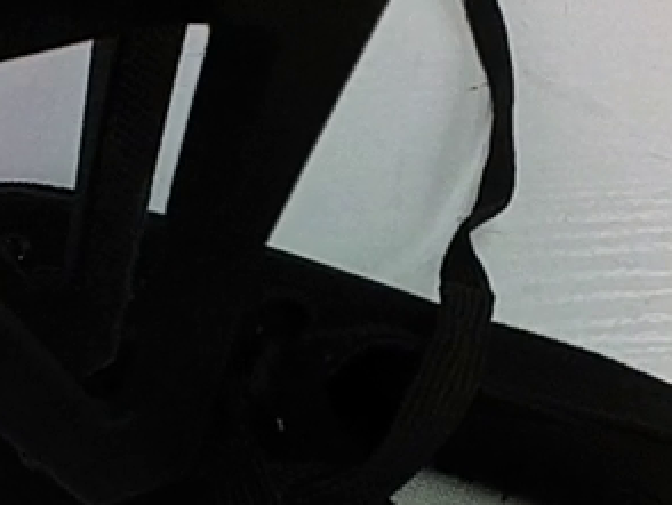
**Question:** Is pixel 520,33 or pixel 78,469 the nearer one?
**Answer:** pixel 78,469

**Question:** does pixel 618,257 sit further than 9 centimeters away from the lens
**Answer:** Yes

**Question:** Where along the depth axis is pixel 437,74, counting from the camera (cm)?
**Answer:** 22.5

